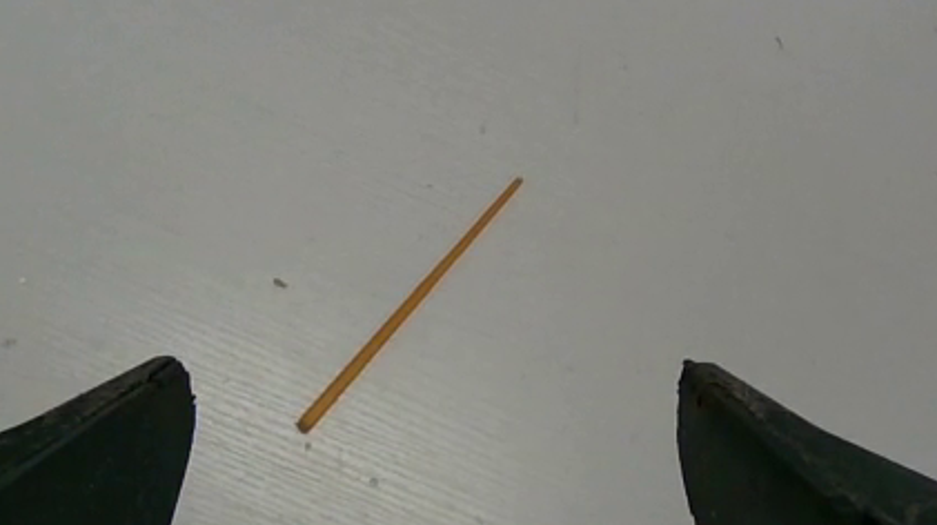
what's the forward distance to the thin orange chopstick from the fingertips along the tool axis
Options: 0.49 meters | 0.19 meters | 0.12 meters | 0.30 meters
0.19 meters
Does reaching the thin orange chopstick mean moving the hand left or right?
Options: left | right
left
